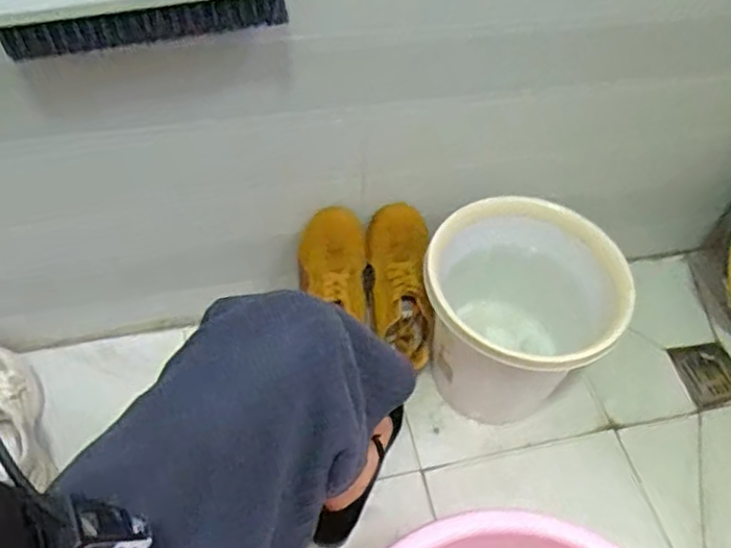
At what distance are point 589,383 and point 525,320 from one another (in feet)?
0.46

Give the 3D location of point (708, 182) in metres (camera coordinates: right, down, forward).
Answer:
(0.541, -0.144, 1.032)

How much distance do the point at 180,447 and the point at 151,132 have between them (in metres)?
0.41

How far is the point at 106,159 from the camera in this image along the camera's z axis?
29.81 inches

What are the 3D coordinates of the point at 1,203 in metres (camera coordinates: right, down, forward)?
(-0.407, -0.079, 0.764)

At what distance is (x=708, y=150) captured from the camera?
0.97 metres

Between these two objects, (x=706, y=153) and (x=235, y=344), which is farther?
(x=706, y=153)

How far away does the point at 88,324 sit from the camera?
3.161 feet

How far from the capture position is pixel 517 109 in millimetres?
857

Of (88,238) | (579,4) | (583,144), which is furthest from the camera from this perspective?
(583,144)

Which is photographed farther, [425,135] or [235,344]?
[425,135]

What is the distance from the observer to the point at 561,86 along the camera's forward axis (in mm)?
839

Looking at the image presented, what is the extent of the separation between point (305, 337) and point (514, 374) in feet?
1.56

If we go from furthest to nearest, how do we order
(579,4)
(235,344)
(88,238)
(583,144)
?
(583,144)
(88,238)
(579,4)
(235,344)

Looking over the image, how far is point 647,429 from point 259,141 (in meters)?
0.68

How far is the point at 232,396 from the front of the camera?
1.505ft

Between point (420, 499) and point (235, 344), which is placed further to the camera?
point (420, 499)

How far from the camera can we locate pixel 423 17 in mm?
696

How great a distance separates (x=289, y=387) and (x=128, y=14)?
1.149ft

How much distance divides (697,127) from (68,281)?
886 millimetres

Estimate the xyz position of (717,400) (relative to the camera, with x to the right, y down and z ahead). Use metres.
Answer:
(0.547, 0.197, 1.015)

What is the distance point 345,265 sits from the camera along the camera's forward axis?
87.7 centimetres

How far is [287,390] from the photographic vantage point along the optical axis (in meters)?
0.46
